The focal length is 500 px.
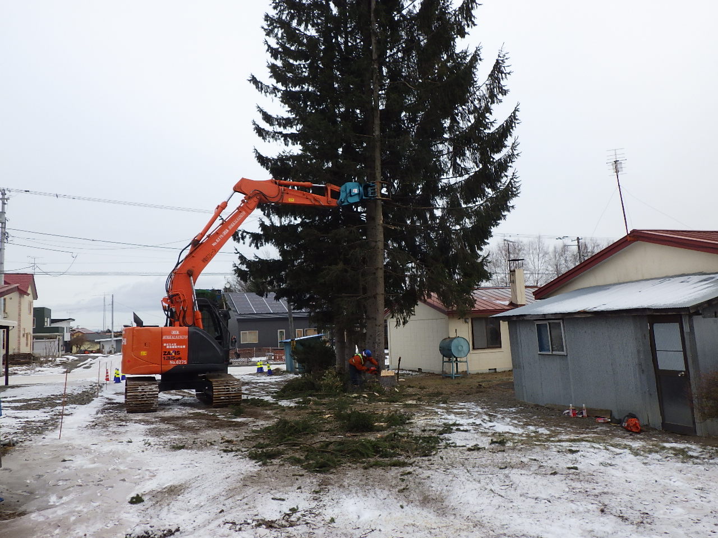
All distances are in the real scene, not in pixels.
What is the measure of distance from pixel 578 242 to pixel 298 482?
48.2 m

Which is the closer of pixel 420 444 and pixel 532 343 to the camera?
pixel 420 444

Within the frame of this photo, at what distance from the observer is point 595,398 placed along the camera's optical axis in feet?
35.9

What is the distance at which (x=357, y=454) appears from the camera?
27.2 ft

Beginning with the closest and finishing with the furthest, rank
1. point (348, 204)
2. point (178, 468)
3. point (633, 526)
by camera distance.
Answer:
point (633, 526) → point (178, 468) → point (348, 204)

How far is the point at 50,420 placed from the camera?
12320mm

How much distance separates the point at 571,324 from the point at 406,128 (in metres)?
8.97

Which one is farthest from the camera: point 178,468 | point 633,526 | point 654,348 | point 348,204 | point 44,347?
point 44,347

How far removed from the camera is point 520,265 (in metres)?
24.5

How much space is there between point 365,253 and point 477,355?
29.9 feet

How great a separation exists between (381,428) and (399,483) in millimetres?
3568

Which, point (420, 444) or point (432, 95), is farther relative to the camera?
point (432, 95)

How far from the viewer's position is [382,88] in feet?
55.6

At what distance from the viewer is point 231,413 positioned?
13.1 metres

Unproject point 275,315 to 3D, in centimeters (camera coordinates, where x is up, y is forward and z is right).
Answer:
(-442, 4762, -791)

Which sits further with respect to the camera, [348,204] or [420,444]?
[348,204]

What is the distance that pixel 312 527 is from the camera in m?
5.43

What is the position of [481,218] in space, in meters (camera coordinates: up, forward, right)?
(1.57, 15.79, 3.82)

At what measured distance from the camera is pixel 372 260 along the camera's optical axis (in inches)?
647

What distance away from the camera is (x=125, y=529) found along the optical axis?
218 inches

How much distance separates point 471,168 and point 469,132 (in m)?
1.23

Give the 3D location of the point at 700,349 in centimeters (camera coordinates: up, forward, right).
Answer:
(-143, 891, 602)

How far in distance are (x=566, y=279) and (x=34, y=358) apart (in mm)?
38986
